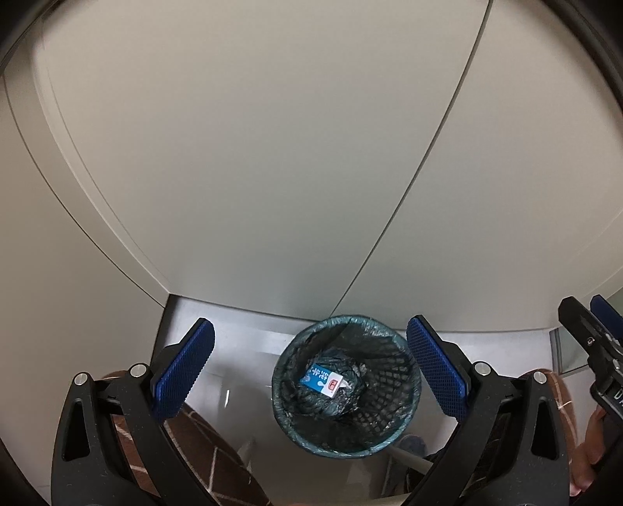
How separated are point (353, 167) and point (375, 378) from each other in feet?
1.68

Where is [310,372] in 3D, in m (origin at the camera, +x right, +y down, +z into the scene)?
(0.001, 0.295, 0.559)

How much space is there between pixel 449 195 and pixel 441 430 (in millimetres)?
759

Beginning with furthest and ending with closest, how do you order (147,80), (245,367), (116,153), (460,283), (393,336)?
1. (245,367)
2. (393,336)
3. (460,283)
4. (116,153)
5. (147,80)

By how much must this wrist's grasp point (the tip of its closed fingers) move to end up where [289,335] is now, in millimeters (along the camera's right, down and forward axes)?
(-55, 190, 520)

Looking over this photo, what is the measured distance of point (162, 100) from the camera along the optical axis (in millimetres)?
136

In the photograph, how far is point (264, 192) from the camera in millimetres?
226

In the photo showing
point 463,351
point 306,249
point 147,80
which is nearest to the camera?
point 147,80

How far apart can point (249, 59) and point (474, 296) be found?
1.595 ft

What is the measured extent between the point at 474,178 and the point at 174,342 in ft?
2.53

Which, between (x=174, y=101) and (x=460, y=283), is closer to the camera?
(x=174, y=101)

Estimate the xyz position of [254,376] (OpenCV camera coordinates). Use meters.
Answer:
(-0.152, 0.330, 0.587)

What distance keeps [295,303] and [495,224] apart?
38.9 cm

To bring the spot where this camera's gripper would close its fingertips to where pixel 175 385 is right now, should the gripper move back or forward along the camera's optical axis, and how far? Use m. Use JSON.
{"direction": "back", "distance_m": 0.064}

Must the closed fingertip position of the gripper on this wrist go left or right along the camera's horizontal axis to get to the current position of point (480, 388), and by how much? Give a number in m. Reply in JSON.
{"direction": "right", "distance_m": 0.054}

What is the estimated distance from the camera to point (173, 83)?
124mm

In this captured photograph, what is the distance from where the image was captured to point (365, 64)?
11.2 centimetres

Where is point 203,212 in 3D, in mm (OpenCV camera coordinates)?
(-125, -51, 261)

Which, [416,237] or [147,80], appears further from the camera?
[416,237]

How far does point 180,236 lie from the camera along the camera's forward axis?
1.021ft

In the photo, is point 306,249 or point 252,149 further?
point 306,249

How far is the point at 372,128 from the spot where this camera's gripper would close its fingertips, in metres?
0.14

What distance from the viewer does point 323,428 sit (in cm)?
38.3

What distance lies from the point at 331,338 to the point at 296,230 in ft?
0.92

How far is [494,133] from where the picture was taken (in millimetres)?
127

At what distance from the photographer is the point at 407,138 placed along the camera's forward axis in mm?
155

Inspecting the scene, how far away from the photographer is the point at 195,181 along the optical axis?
0.22m
